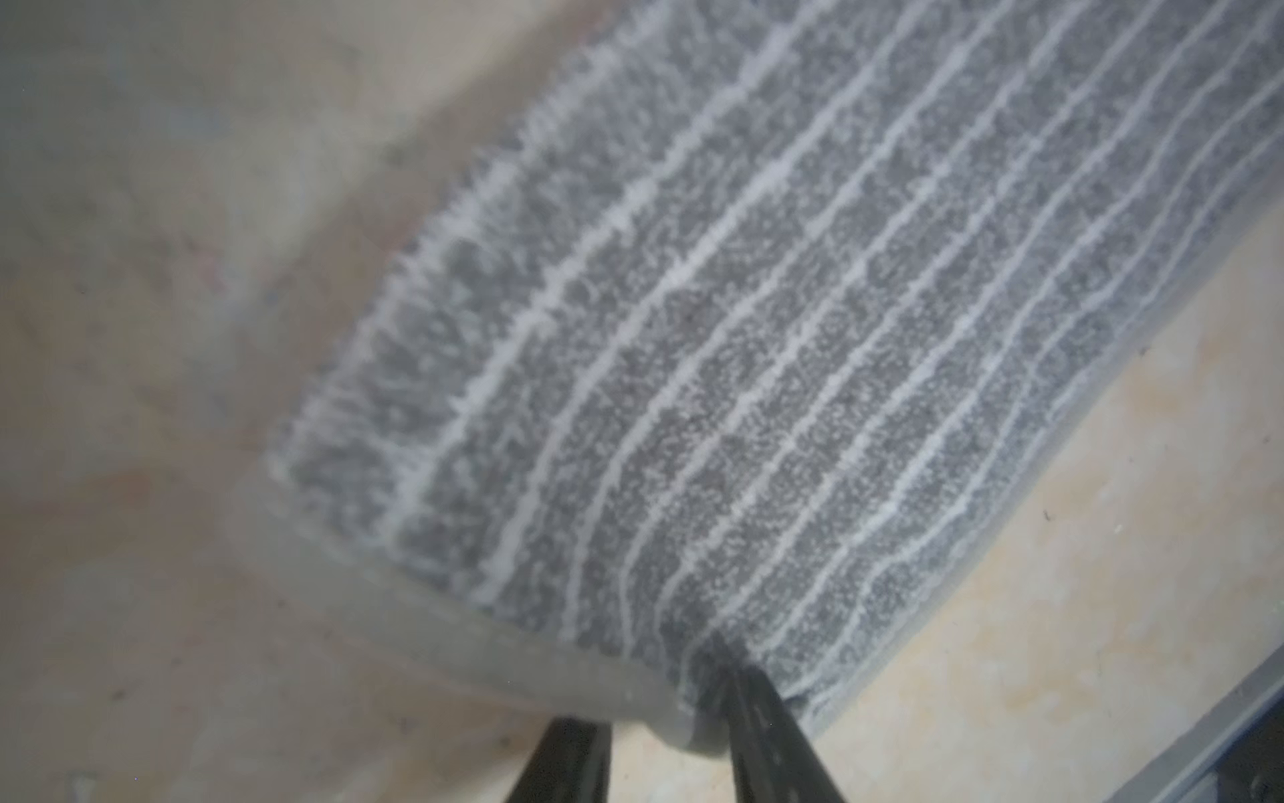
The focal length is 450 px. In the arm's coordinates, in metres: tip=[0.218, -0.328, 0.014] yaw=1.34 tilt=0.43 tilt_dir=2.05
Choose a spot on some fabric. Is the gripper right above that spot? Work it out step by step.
Fabric: pixel (693, 403)
Spot straight below the gripper: (649, 666)
Offset right in the picture: about 0.002 m
Offset up in the picture: about 0.056 m
Picture right, in the arm's axes = (cos(yaw), sin(yaw)) = (cos(1.34), sin(1.34)) = (0.229, 0.973)
Picture up, in the arm's axes = (-sin(yaw), cos(yaw)) = (-0.973, 0.229)
Move = offset right * picture right + offset up * picture up = 0.002 * (0.229, 0.973) + 0.056 * (-0.973, 0.229) = (-0.054, 0.015) m
Target = tip + move = (0.218, -0.328) + (-0.054, 0.015) = (0.164, -0.313) m
Distance to move = sqrt((-0.054)^2 + 0.015^2) = 0.056 m
Lined up (within 0.02 m)? 0.056 >= 0.02, so no
